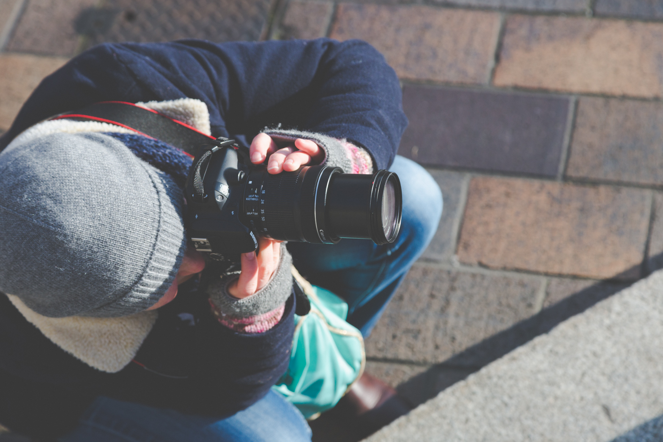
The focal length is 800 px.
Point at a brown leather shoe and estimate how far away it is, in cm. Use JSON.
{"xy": [372, 403], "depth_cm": 116.3}
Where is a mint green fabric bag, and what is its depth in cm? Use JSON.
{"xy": [322, 353], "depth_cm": 104.2}
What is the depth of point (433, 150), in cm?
134.3
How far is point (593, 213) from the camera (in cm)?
125.2
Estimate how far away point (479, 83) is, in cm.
137.7
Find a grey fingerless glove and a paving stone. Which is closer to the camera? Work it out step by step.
Grey fingerless glove: pixel (321, 141), depth ≈ 89.4 cm
Paving stone: pixel (555, 227), depth ≈ 125.3 cm
Compare the depths: 89.4 < 125.3
Closer: grey fingerless glove
